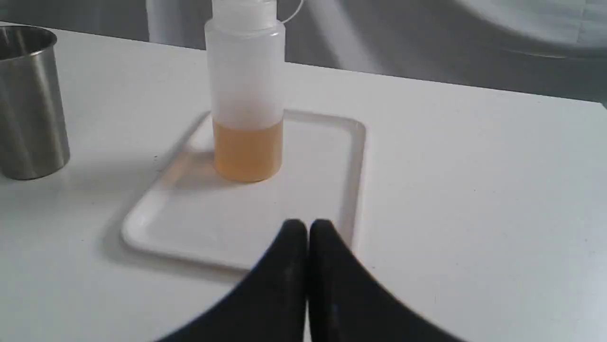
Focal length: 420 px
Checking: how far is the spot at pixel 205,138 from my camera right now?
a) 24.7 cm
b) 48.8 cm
b)

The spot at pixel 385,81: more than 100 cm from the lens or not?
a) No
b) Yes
a)

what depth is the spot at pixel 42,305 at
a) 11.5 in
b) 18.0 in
a)

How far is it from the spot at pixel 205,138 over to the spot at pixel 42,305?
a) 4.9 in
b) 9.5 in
b)

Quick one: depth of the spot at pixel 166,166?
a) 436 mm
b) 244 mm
a)

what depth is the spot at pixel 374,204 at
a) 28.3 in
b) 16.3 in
b)

